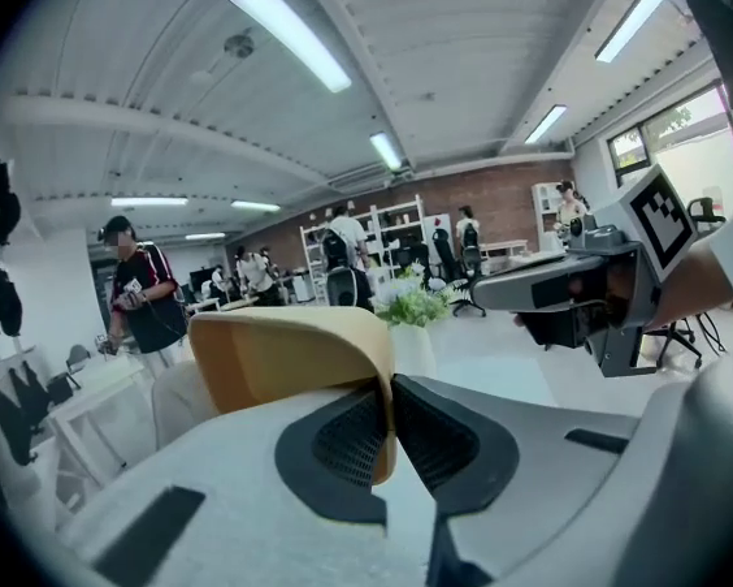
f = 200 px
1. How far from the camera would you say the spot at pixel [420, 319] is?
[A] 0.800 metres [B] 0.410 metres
[B]
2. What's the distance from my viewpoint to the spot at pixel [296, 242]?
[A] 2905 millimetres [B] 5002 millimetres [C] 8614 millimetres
[B]
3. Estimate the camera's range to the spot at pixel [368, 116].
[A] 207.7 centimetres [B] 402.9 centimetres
[A]
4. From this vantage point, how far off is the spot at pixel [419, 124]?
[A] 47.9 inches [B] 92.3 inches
[B]
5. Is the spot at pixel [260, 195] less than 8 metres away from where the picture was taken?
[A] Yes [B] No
[A]
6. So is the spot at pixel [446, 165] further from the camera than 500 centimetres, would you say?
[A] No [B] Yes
[A]
